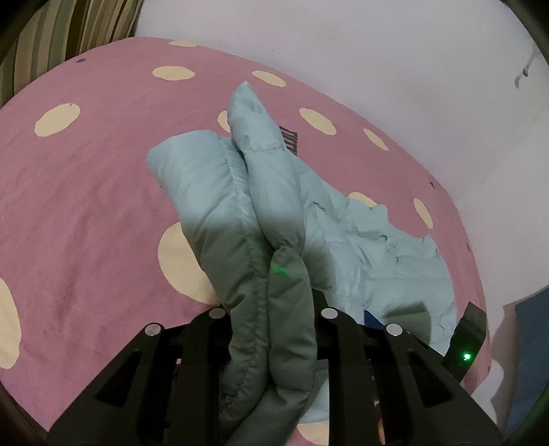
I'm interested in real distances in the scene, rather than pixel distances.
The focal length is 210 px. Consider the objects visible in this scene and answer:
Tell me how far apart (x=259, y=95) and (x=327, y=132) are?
182 mm

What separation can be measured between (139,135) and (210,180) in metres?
0.226

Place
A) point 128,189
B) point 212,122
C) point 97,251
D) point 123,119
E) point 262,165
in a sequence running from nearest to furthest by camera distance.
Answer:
point 262,165
point 97,251
point 128,189
point 123,119
point 212,122

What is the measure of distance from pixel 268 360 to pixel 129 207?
19.0cm

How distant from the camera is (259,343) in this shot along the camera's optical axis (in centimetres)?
7.0

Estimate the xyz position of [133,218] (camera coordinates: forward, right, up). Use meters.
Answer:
(0.170, -0.137, 0.005)

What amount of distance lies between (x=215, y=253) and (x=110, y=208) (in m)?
0.157

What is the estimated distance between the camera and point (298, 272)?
3.21 inches

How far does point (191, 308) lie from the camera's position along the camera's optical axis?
158 mm

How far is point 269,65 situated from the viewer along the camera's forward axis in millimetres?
574

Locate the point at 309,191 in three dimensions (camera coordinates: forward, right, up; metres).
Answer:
(0.234, 0.039, 0.037)

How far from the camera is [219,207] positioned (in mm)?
94

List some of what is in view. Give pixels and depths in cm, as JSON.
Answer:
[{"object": "pale blue-green quilted puffer jacket", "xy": [360, 247], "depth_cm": 22.9}]

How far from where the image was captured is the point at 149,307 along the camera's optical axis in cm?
14.1

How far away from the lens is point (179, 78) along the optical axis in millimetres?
342

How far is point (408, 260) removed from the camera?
0.787 feet

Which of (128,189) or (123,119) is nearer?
(128,189)

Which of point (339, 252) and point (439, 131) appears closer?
point (339, 252)
